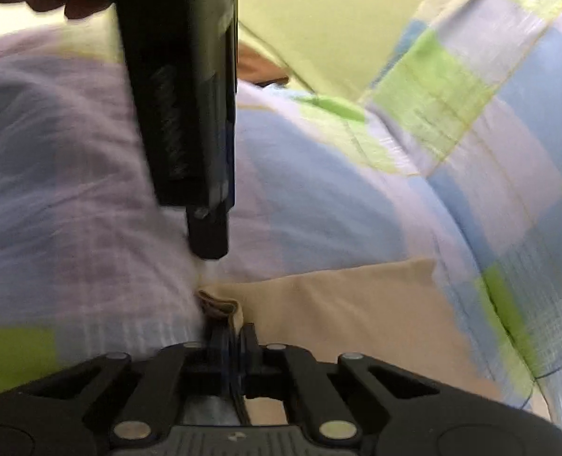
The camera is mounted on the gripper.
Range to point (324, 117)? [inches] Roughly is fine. approx. 16 in
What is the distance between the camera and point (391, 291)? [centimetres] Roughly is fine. approx. 22 cm
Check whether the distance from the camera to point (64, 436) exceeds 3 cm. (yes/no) yes
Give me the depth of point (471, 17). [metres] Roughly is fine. approx. 0.40 m
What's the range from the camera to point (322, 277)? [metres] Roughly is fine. approx. 0.19 m
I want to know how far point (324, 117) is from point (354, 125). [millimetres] approx. 55 mm
